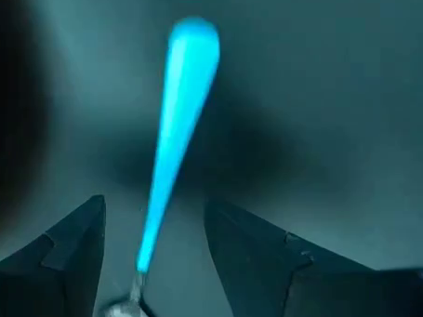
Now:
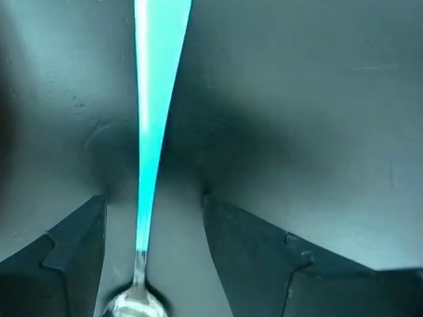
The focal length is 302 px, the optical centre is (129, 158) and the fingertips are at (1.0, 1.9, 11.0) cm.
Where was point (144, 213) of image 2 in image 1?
[151, 229]
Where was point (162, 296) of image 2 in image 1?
[153, 314]
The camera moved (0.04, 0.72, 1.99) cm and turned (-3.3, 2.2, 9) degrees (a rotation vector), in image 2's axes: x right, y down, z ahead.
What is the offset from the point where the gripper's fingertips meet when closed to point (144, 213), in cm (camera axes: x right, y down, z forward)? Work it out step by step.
Same point in image 1: (151, 229)
Lens distortion: small
Without the rotation = (151, 229) rotated by (3.3, -2.2, -9) degrees = (149, 207)
Parallax in y = 207 − 213 = -6 px, too small to triangulate
Estimated depth ≈ 11.5 cm
Right of the camera = (x − centre x) × depth / focal length = (144 − 129) × 11.5 / 302 = 0.6 cm
Down from the camera = (y − centre y) × depth / focal length = (213 − 158) × 11.5 / 302 = 2.1 cm
From the fingertips = (right, down, depth) − fingertips = (0.6, 2.1, 11.5) − (1.0, 1.9, 11.0) = (-0.4, 0.2, 0.5) cm
Between the fingers? yes
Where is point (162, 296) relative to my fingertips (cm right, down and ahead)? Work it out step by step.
Same point in image 1: (153, 314)
Lens distortion: small
Without the rotation = (153, 314) rotated by (3.3, -2.2, -9) degrees = (163, 288)
Parallax in y = 288 − 296 = -8 px, too small to triangulate
Estimated depth ≈ 13.3 cm
Right of the camera = (x − centre x) × depth / focal length = (162 − 129) × 13.3 / 302 = 1.5 cm
Down from the camera = (y − centre y) × depth / focal length = (296 − 158) × 13.3 / 302 = 6.1 cm
From the fingertips = (right, down, depth) − fingertips = (1.5, 6.1, 13.3) − (1.0, 1.9, 11.0) = (0.5, 4.2, 2.3) cm
Between the fingers? no
